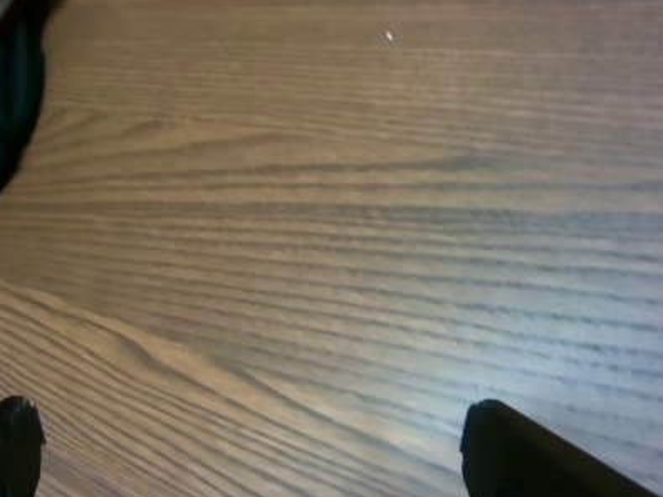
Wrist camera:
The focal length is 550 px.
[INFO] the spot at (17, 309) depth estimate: 0.299 m
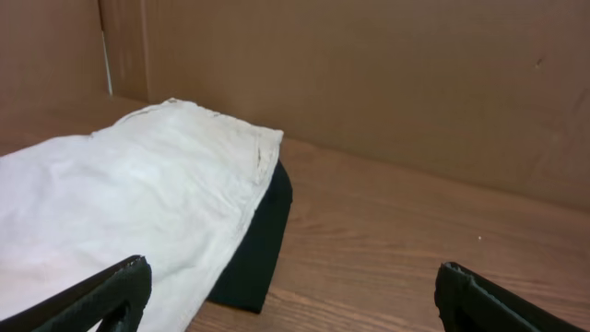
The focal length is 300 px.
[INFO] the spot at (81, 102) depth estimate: 0.610 m
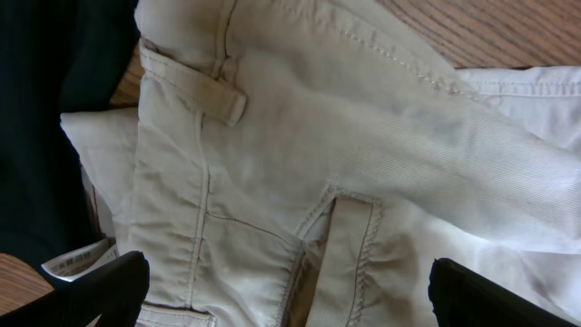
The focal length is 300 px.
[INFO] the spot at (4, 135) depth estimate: 0.136 m
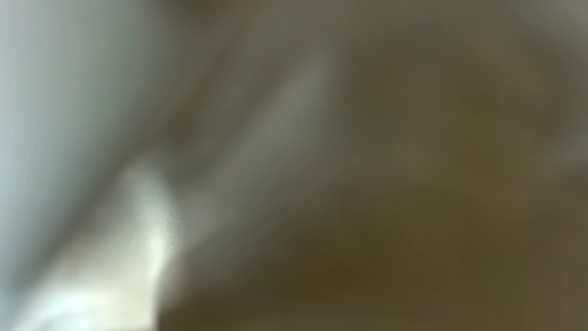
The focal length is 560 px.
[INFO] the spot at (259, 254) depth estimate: 0.100 m
